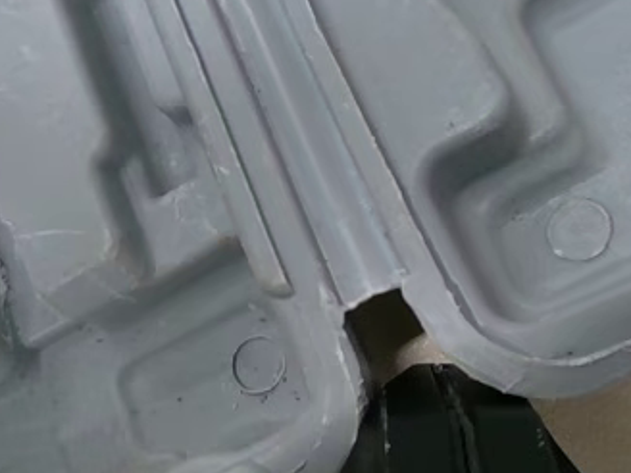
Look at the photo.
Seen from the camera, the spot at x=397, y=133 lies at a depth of 9.2 cm.
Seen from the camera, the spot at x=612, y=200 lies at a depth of 9.0 cm.
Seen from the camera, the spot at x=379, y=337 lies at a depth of 9.4 cm.
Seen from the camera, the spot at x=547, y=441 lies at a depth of 7.3 cm.
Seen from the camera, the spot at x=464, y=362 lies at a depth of 8.2 cm.
